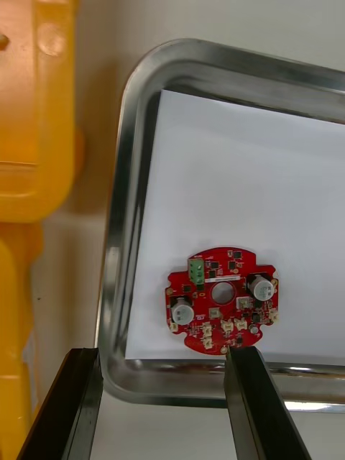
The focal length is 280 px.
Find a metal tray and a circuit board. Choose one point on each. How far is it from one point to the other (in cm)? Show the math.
Metal tray: at (204, 69), depth ≈ 16.0 cm
Circuit board: at (217, 300), depth ≈ 22.6 cm
Offset across the image ≈ 15.1 cm
Depth offset = 22.6 - 16.0 = 6.6 cm
Straight-line distance = √(offset across the image² + depth offset²) = √(15.1² + 6.6²) = 16.5 cm
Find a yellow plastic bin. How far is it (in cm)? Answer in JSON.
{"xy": [37, 133], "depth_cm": 12.4}
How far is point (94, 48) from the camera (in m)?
0.17
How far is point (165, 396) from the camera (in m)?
0.23
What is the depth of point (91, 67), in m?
0.18
